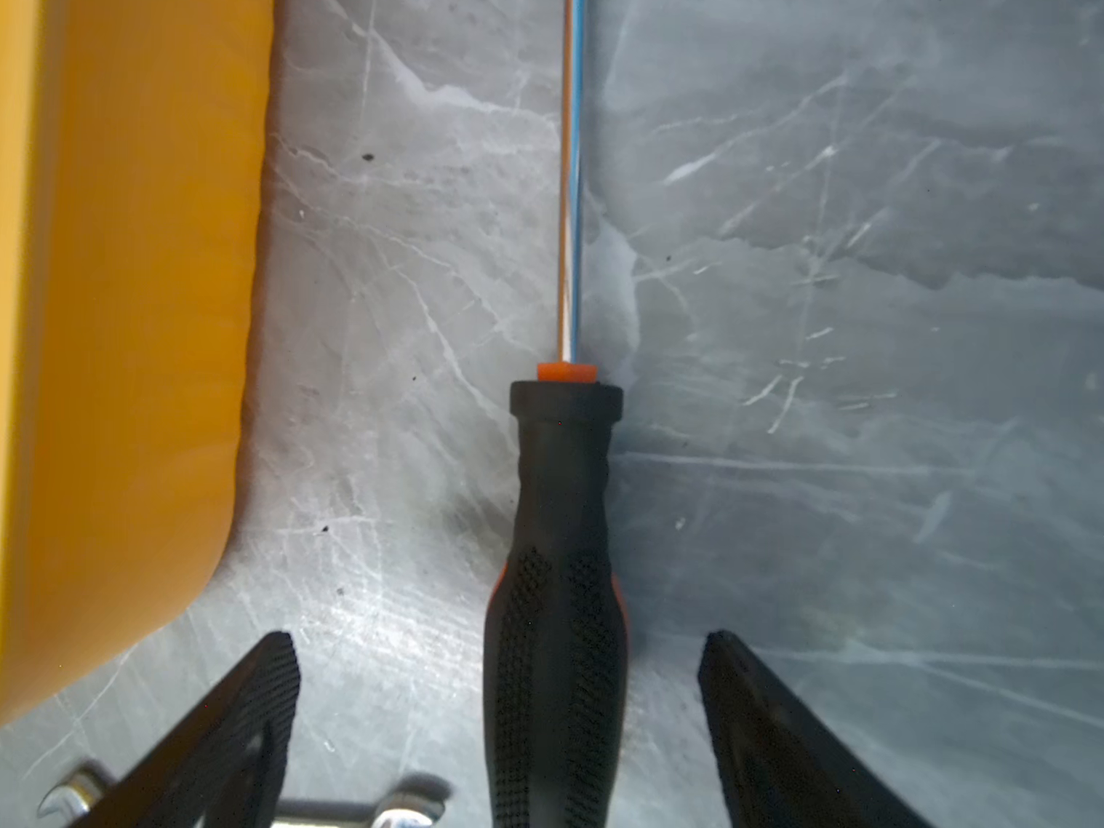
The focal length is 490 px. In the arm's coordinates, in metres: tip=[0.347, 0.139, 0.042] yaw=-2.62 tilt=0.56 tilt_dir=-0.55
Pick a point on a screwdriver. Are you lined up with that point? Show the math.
Screwdriver: at (555, 559)
Where the gripper would land: (511, 648)
Error right in the image ≈ 0.008 m
Error up in the image ≈ 0.016 m
Image right, in the arm's axes = (cos(yaw), sin(yaw)) = (cos(-2.62), sin(-2.62)) = (-0.867, -0.498)
Image up, in the arm's axes = (-sin(yaw), cos(yaw)) = (0.498, -0.867)
Move = error right × image right + error up × image up = 0.008 × (-0.867, -0.498) + 0.016 × (0.498, -0.867) = (0.001, -0.018) m
Target = tip + move = (0.347, 0.139) + (0.001, -0.018) = (0.348, 0.121) m
Distance to move = √(0.001² + (-0.018)²) = 0.018 m
Lined up (within 0.02 m)? 0.018 < 0.02, so yes
